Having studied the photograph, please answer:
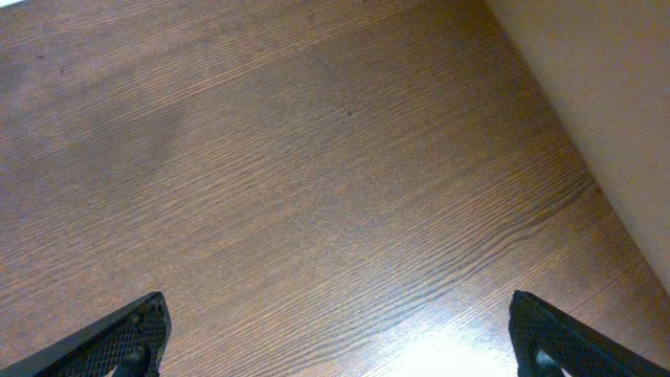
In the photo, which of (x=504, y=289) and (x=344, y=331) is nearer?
(x=344, y=331)

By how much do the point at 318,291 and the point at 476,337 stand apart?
15.2 cm

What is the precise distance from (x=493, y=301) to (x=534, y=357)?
26.9cm

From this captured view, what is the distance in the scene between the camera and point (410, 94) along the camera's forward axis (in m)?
0.351

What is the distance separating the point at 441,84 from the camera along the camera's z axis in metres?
0.358

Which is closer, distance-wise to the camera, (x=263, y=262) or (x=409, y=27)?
(x=263, y=262)

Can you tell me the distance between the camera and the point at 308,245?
0.306 m

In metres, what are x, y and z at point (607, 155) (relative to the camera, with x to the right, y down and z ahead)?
(0.279, -0.032, 0.341)

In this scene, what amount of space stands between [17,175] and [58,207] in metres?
0.045

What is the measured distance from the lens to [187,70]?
0.324m

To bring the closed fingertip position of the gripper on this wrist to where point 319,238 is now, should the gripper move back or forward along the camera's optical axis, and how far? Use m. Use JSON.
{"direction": "forward", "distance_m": 0.214}

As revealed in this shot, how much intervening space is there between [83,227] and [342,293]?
22.9cm

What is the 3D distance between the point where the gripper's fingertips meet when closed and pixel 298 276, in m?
0.211

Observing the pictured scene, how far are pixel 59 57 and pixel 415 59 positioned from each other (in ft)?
1.129

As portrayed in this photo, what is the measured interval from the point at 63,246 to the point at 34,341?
7.4cm

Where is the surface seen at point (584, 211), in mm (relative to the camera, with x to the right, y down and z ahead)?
(264, 25, 351)

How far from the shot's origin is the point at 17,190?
0.930 feet

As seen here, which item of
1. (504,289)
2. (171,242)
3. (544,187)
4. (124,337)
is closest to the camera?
(124,337)

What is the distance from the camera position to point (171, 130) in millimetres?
311

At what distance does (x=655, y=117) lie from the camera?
287 millimetres

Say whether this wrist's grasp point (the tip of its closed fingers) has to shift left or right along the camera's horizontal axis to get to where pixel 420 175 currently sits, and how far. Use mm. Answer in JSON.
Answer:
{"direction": "right", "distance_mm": 87}

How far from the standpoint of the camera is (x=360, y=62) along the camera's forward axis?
13.80 inches

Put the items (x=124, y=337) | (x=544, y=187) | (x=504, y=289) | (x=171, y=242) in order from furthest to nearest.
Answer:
(x=544, y=187), (x=504, y=289), (x=171, y=242), (x=124, y=337)

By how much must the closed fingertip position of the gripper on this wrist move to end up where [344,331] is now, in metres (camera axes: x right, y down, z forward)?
(0.011, 0.091, 0.200)

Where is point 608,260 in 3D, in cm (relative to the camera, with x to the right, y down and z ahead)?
(28.3, 7.5, 34.3)

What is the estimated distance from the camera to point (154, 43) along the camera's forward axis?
325 mm
